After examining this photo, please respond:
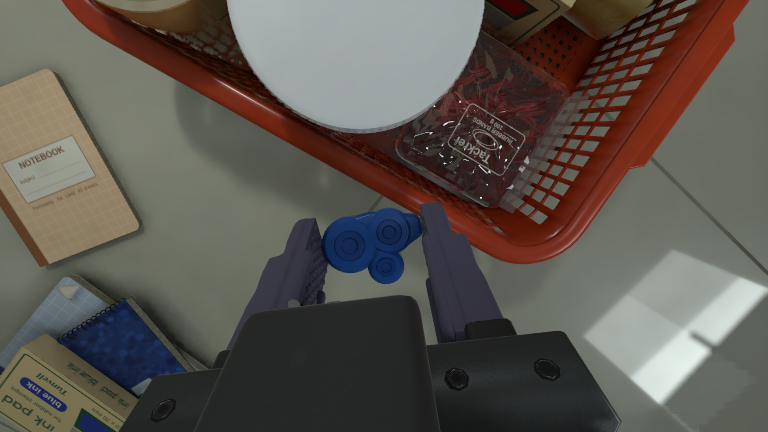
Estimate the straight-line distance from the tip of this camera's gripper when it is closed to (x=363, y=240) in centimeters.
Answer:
0.8

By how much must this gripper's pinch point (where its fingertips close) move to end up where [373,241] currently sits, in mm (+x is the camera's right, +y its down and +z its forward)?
(1, 3, -5)

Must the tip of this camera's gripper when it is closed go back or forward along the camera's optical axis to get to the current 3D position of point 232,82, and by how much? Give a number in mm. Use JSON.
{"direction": "forward", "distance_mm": 26}

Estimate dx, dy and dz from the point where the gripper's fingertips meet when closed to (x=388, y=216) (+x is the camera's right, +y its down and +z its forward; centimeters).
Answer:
(0.8, -0.9, -0.6)

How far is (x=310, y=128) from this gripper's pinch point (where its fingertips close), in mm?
77

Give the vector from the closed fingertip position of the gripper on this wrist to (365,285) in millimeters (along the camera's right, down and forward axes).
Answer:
(-12, 57, 143)

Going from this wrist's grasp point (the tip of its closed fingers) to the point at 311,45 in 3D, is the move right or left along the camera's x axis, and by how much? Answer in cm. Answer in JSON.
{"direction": "left", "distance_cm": 2.4}

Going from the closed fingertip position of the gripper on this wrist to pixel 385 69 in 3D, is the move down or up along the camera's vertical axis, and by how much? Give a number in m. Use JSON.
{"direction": "up", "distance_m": 0.071}

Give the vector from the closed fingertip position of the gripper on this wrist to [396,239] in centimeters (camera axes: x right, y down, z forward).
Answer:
(1.2, 0.2, -0.6)

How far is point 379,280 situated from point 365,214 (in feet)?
0.108

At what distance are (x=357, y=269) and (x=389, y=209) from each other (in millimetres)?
33

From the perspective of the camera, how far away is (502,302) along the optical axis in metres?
0.309

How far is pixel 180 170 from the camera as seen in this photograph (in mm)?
273

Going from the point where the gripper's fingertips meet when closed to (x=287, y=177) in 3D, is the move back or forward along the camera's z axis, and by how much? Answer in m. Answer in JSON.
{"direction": "forward", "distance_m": 0.119}

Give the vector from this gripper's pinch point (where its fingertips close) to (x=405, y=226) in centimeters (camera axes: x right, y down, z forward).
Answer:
(1.6, -0.4, -0.6)

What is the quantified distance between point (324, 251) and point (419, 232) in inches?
1.85

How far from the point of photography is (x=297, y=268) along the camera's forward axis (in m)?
0.118

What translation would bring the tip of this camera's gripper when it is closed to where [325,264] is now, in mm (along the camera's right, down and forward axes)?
(-23, 15, 1)

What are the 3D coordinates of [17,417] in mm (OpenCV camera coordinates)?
(-321, 177, 277)

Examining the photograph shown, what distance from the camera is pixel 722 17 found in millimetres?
175
